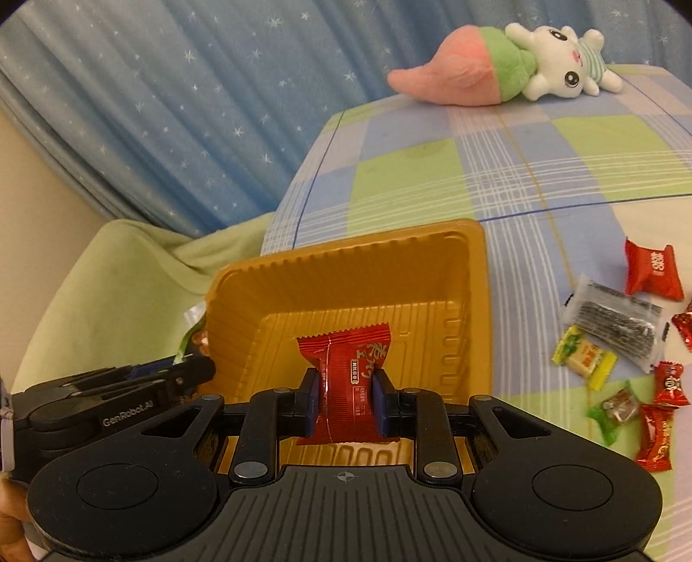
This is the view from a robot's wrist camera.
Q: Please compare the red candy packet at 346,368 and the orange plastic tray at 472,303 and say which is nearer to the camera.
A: the red candy packet
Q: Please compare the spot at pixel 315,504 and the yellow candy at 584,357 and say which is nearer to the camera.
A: the spot at pixel 315,504
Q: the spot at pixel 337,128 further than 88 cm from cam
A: no
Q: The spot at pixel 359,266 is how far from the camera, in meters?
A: 0.268 m
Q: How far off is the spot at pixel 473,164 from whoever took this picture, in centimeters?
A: 34.4 cm
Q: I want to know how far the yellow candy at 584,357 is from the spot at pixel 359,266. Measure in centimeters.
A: 19.1 cm
